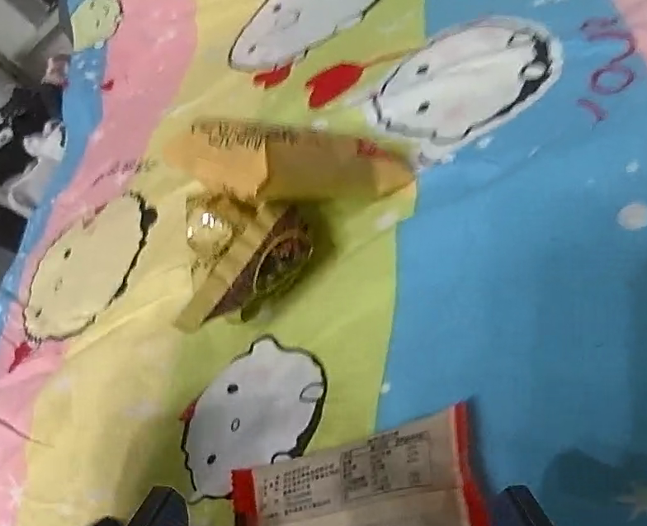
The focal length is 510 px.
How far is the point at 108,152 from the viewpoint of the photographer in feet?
1.467

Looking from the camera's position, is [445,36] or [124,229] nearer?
[445,36]

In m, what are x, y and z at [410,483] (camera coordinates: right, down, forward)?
(0.026, 0.065, 0.140)

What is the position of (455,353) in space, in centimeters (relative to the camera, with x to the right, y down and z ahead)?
(4.5, 3.0, 16.7)

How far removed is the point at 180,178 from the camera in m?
0.341

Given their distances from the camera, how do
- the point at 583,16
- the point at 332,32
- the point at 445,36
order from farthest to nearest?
the point at 332,32, the point at 445,36, the point at 583,16

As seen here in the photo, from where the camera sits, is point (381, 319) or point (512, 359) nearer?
point (512, 359)

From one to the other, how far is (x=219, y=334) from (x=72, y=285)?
172 mm

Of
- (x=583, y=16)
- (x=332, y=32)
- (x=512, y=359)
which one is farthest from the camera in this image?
(x=332, y=32)

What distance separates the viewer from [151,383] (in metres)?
0.247

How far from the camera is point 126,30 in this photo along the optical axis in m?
0.512

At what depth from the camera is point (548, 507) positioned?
122 millimetres

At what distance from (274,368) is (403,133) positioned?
5.11 inches

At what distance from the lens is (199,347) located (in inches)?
9.50

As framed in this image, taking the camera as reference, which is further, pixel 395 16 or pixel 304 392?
pixel 395 16

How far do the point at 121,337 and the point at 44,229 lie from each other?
222mm

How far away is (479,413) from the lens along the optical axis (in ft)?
0.494

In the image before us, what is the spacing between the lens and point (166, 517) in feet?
0.306

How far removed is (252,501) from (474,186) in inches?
5.91

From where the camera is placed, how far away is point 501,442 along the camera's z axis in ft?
0.463

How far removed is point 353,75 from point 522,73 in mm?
109

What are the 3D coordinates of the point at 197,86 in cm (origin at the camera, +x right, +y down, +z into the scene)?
(-11.0, -15.9, 42.3)

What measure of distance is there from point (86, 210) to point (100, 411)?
0.207 metres
